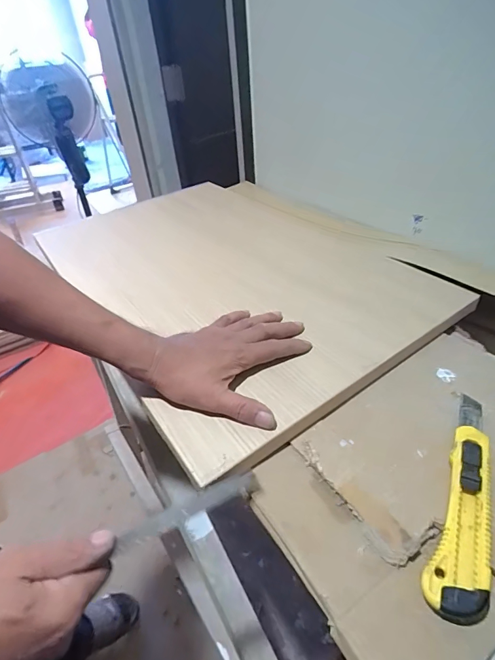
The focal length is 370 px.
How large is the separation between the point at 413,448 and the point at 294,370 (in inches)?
5.01

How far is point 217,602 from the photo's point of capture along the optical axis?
1.531ft

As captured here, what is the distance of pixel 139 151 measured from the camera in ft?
5.321

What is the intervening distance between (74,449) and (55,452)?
6.7 centimetres

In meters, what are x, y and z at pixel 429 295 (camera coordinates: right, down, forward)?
(0.220, -0.041, 0.447)

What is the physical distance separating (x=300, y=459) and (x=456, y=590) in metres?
0.135

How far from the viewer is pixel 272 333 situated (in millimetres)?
394

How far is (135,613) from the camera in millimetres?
1000

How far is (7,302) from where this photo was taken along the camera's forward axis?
0.303 metres

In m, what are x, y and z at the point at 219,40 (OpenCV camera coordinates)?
(-0.067, -0.703, 0.900)

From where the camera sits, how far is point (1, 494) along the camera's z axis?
3.984 feet

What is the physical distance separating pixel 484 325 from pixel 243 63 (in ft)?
2.403

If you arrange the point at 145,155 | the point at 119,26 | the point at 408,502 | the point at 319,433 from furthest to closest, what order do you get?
the point at 145,155 → the point at 119,26 → the point at 319,433 → the point at 408,502

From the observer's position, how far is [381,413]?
0.353 metres

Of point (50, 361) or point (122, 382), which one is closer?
point (122, 382)

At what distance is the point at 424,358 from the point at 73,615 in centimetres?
37.5

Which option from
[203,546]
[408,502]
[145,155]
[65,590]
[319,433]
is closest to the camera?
[65,590]

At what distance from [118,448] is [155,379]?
2.533ft

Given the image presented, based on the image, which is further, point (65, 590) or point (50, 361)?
point (50, 361)

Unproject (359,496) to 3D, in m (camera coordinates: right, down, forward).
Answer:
(0.087, 0.130, 0.289)

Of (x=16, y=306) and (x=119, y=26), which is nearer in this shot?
(x=16, y=306)

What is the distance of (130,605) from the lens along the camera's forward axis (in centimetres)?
99.9

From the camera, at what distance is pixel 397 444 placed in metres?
0.324
